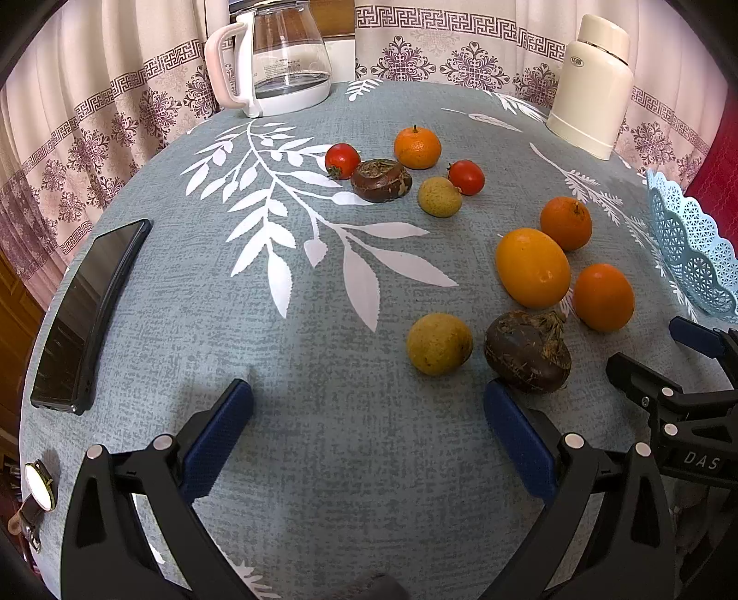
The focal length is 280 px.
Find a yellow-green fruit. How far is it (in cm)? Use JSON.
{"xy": [439, 342], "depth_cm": 10.3}
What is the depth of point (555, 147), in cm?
26.6
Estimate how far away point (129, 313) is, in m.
0.132
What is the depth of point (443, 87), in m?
0.392
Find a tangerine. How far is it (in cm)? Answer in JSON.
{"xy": [534, 272], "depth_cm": 11.8}
